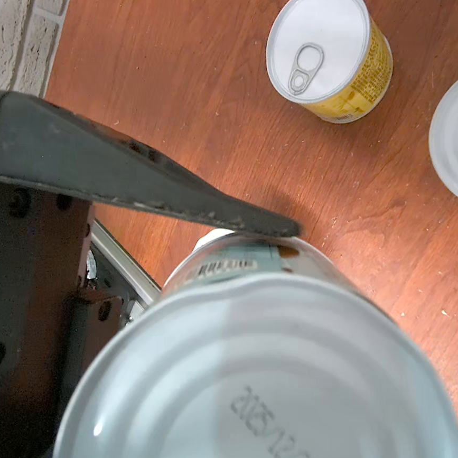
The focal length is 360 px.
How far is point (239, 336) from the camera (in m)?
0.064
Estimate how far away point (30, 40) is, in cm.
58.7
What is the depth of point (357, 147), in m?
0.285
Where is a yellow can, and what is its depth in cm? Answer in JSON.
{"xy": [328, 48], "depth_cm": 23.6}
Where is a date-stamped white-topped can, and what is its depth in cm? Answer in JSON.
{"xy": [261, 409], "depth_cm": 6.6}
